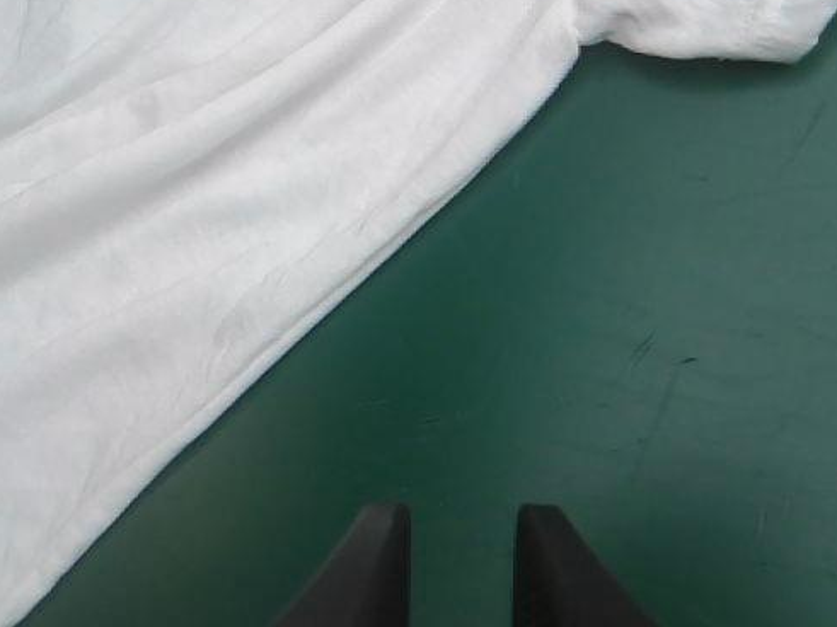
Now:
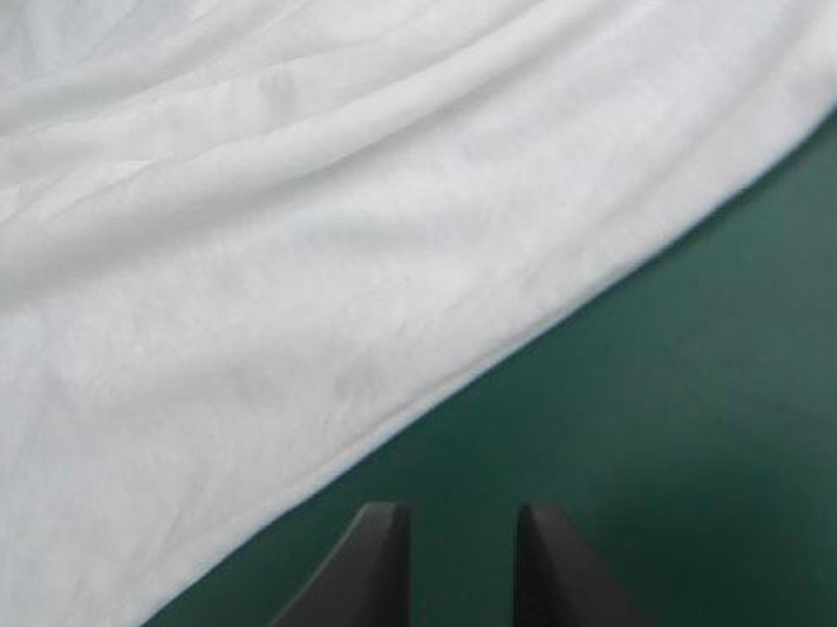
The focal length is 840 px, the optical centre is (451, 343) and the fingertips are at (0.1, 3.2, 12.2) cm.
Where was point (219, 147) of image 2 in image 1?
[95, 157]
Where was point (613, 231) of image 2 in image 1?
[422, 177]
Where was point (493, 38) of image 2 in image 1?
[317, 42]
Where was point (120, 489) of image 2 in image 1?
[36, 462]
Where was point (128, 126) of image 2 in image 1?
[18, 154]
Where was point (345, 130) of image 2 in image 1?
[202, 129]
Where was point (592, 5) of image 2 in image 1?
[392, 10]
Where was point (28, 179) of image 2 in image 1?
out of view
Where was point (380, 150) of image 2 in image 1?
[235, 147]
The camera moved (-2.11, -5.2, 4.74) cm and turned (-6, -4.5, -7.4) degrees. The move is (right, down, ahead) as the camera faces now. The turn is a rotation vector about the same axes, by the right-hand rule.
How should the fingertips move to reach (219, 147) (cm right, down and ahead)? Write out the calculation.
Same point in image 1: (95, 157)
Lens distortion: small
With the camera's turn undone = (95, 157) rotated by (6, 4.5, 7.4) degrees = (193, 28)
Parallax in y = 28 - 147 = -119 px
Pixels from centre = 28 - 343 = -315 px
Depth = (focal length * move down - pixels from centre * move ahead) / parallax = (840 * (-5.2) - (-315) * 4.74) / (-119) = (-4368 - (-1493.1)) / (-119) = -2874.9 / (-119) = 24.2 cm
Right of the camera = (x - centre x) * depth / focal length = (219 - 451) * 24.2 / 840 = -6.7 cm
Down from the camera = (y - centre y) * depth / focal length = (147 - 343) * 24.2 / 840 = -5.6 cm
Offset = (right, down, depth) - fingertips = (-6.7, -5.6, 24.2) - (0.1, 3.2, 12.2) = (-6.8, -8.8, 12.0) cm
Between the fingers? no
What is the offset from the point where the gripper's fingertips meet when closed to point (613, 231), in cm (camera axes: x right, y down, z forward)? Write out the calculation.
Same point in image 1: (422, 177)
Lens distortion: small
With the camera's turn undone = (422, 177) rotated by (6, 4.5, 7.4) degrees = (516, 85)
Parallax in y = 85 - 231 = -146 px
Pixels from centre = 85 - 343 = -258 px
Depth = (focal length * move down - pixels from centre * move ahead) / parallax = (840 * (-5.2) - (-258) * 4.74) / (-146) = (-4368 - (-1222.92)) / (-146) = -3145.08 / (-146) = 21.5 cm
Right of the camera = (x - centre x) * depth / focal length = (613 - 451) * 21.5 / 840 = 4.1 cm
Down from the camera = (y - centre y) * depth / focal length = (231 - 343) * 21.5 / 840 = -2.9 cm
Offset = (right, down, depth) - fingertips = (4.1, -2.9, 21.5) - (0.1, 3.2, 12.2) = (4.0, -6.1, 9.3) cm
Between the fingers? no
